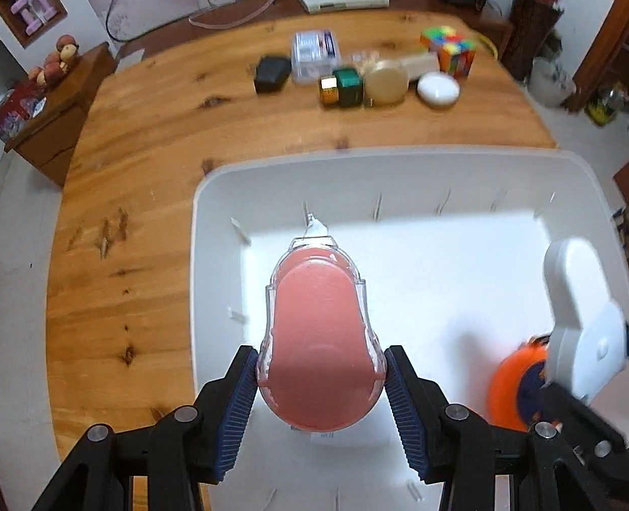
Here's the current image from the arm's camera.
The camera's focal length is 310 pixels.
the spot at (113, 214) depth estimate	28.7 centimeters
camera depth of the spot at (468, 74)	32.6 centimeters
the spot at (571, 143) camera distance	105.1 centimeters
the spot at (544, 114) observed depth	111.5 centimeters
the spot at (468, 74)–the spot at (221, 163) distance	33.3 centimeters
